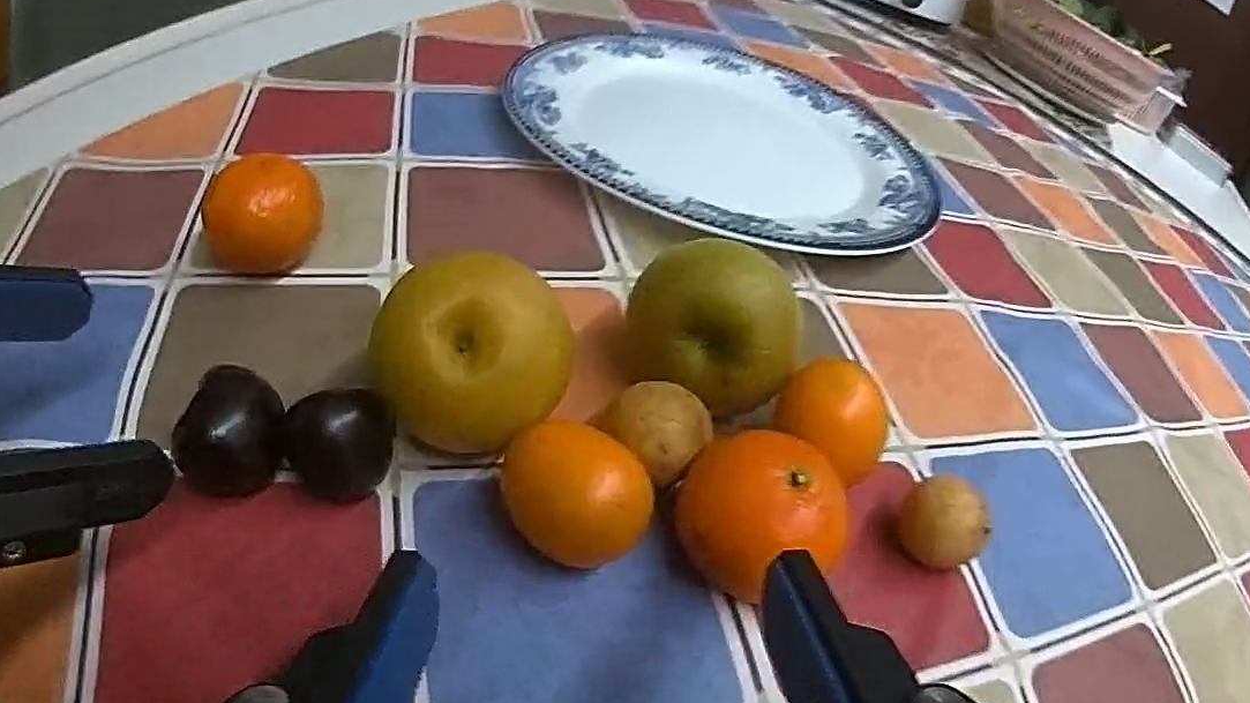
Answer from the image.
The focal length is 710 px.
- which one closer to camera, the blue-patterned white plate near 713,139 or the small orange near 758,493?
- the small orange
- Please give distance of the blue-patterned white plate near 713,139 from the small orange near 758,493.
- about 22.7 cm
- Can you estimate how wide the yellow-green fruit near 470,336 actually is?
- about 4.4 cm
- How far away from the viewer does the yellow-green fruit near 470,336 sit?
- about 15.2 cm
